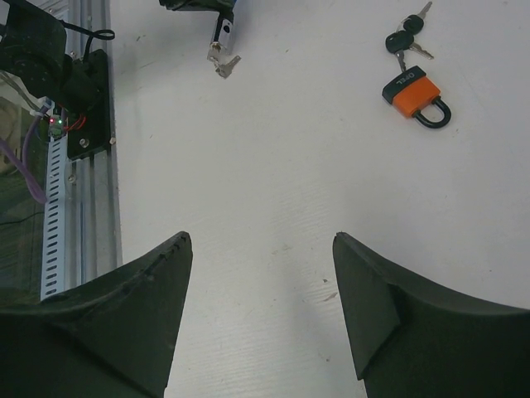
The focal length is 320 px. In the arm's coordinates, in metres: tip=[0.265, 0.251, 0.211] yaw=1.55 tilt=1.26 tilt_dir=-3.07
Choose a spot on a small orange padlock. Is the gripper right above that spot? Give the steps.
Small orange padlock: at (411, 91)
Where the gripper would land: (316, 284)
Offset right in the image ≈ 0.115 m
Offset up in the image ≈ 0.193 m
Image right, in the arm's axes = (cos(yaw), sin(yaw)) = (cos(1.55), sin(1.55)) = (0.021, 1.000)
Image up, in the arm's axes = (-sin(yaw), cos(yaw)) = (-1.000, 0.021)
Move = offset right * image right + offset up * image up = 0.115 * (0.021, 1.000) + 0.193 * (-1.000, 0.021) = (-0.191, 0.119) m
Target = tip + move = (0.265, 0.251) + (-0.191, 0.119) = (0.074, 0.370) m
Length of the move = sqrt((-0.191)^2 + 0.119^2) = 0.225 m
Lined up (within 0.02 m)? 0.225 >= 0.02, so no
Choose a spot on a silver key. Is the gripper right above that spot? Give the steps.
Silver key: at (415, 46)
Where the gripper would land: (316, 284)
Offset right in the image ≈ 0.133 m
Offset up in the image ≈ 0.270 m
Image right, in the arm's axes = (cos(yaw), sin(yaw)) = (cos(1.55), sin(1.55)) = (0.021, 1.000)
Image up, in the arm's axes = (-sin(yaw), cos(yaw)) = (-1.000, 0.021)
Move = offset right * image right + offset up * image up = 0.133 * (0.021, 1.000) + 0.270 * (-1.000, 0.021) = (-0.267, 0.139) m
Target = tip + move = (0.265, 0.251) + (-0.267, 0.139) = (-0.002, 0.390) m
Length of the move = sqrt((-0.267)^2 + 0.139^2) = 0.301 m
Lined up (within 0.02 m)? 0.301 >= 0.02, so no
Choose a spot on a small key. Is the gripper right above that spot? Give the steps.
Small key: at (415, 22)
Where the gripper would land: (316, 284)
Offset right in the image ≈ 0.138 m
Offset up in the image ≈ 0.301 m
Image right, in the arm's axes = (cos(yaw), sin(yaw)) = (cos(1.55), sin(1.55)) = (0.021, 1.000)
Image up, in the arm's axes = (-sin(yaw), cos(yaw)) = (-1.000, 0.021)
Move = offset right * image right + offset up * image up = 0.138 * (0.021, 1.000) + 0.301 * (-1.000, 0.021) = (-0.298, 0.144) m
Target = tip + move = (0.265, 0.251) + (-0.298, 0.144) = (-0.033, 0.395) m
Length of the move = sqrt((-0.298)^2 + 0.144^2) = 0.331 m
Lined up (within 0.02 m)? 0.331 >= 0.02, so no
